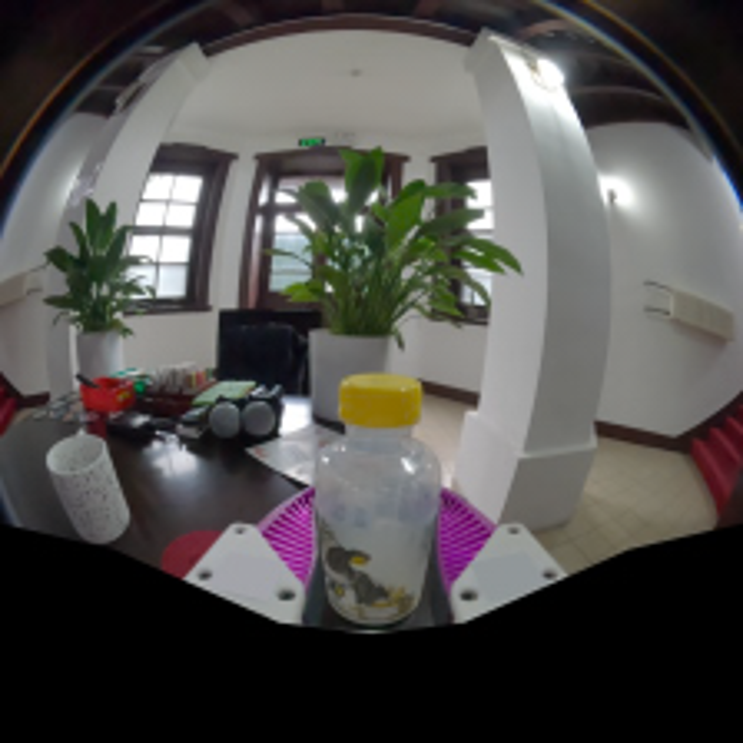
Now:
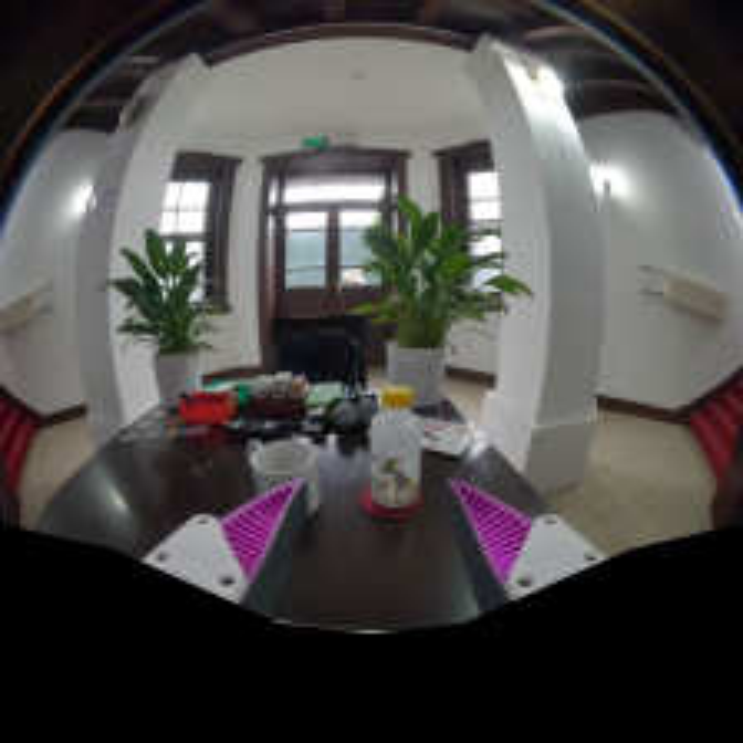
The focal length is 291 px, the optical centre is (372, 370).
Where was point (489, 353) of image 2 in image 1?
[474, 368]
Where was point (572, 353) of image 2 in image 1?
[571, 367]
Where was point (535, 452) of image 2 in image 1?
[520, 485]
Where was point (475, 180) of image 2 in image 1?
[474, 188]
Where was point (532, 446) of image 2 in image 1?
[516, 477]
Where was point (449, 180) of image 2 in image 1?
[446, 187]
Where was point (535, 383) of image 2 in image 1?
[524, 402]
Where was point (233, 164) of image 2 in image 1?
[228, 159]
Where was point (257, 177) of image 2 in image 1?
[249, 174]
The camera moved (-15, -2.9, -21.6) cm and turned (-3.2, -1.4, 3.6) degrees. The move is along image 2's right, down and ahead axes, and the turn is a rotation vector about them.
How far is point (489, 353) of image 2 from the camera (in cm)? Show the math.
Match in image 1: (474, 368)
Lens distortion: small
Corrected for the turn = (474, 368) rotated by (3.2, 1.4, -3.6) degrees = (481, 345)
Disparity in x = 481 − 489 = -8 px, too small to triangulate
Estimated depth ≈ 314.4 cm
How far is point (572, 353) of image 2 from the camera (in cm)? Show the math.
Match in image 1: (571, 367)
Lens distortion: too large to triangulate
Estimated depth ≈ 110.6 cm
